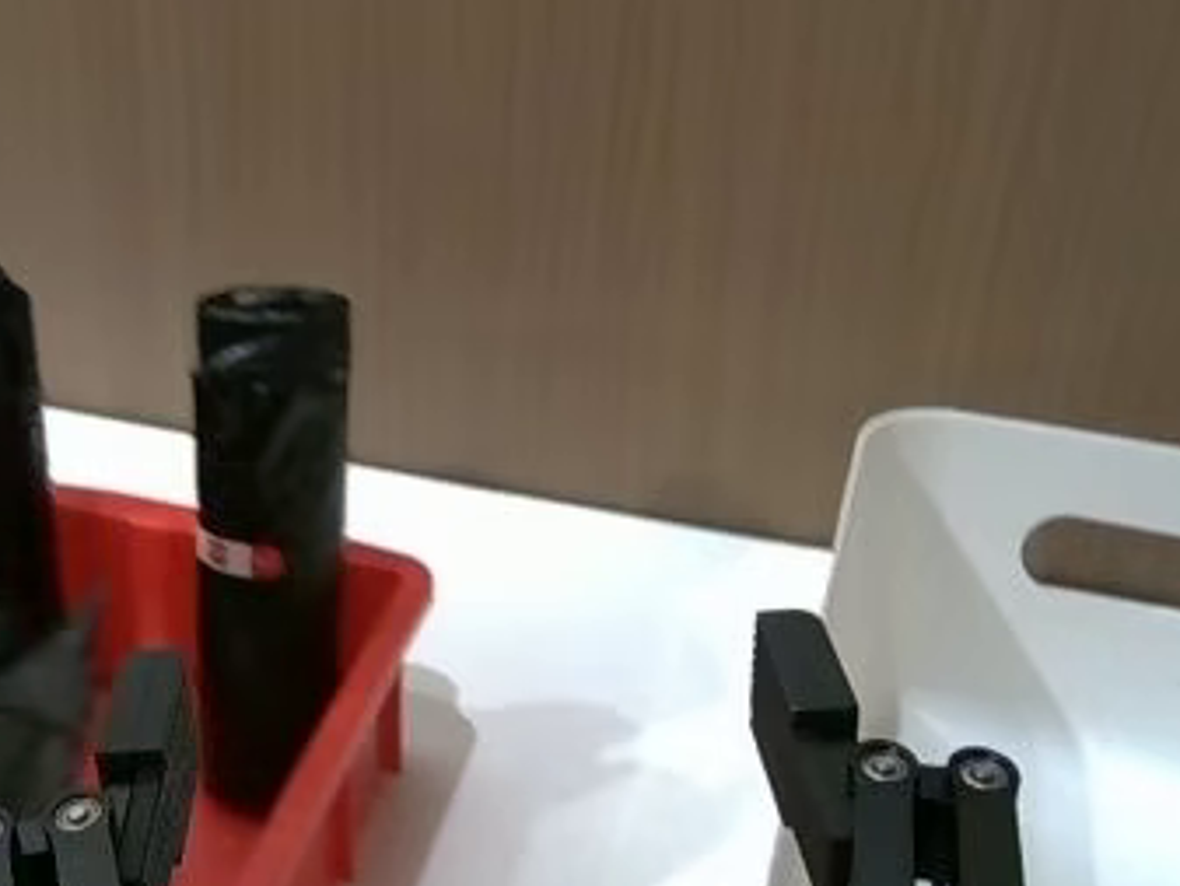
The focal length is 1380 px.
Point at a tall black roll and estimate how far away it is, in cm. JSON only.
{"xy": [274, 341], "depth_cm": 38.9}
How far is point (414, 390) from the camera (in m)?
0.61
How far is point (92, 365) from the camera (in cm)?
66.0
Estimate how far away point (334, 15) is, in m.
0.56
